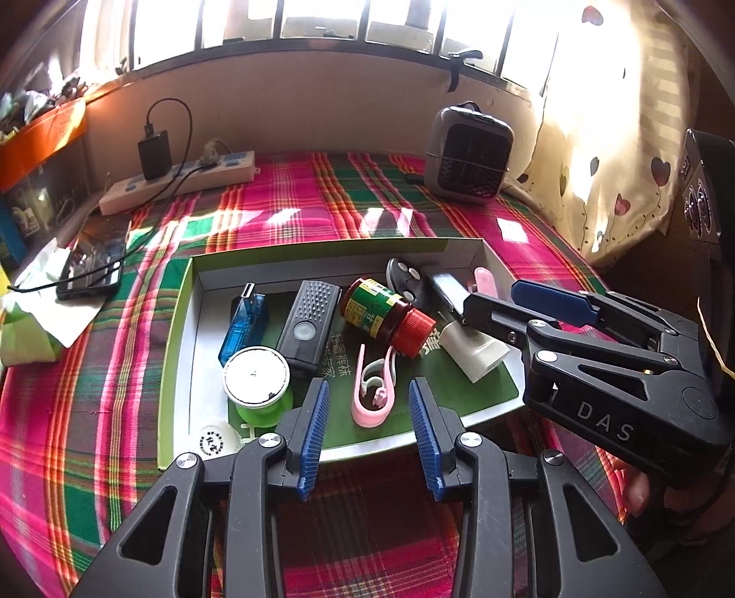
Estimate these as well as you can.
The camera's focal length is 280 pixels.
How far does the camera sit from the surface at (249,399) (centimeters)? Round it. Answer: Measured from the camera, the surface at (249,399) is 12 cm away.
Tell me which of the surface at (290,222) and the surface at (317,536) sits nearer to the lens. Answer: Checking the surface at (290,222) against the surface at (317,536), the one with less depth is the surface at (317,536).
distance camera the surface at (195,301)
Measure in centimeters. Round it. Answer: Seen from the camera, the surface at (195,301) lies at a depth of 18 cm.
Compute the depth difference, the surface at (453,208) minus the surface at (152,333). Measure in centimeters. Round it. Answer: The surface at (453,208) is farther from the camera than the surface at (152,333) by 18 cm.
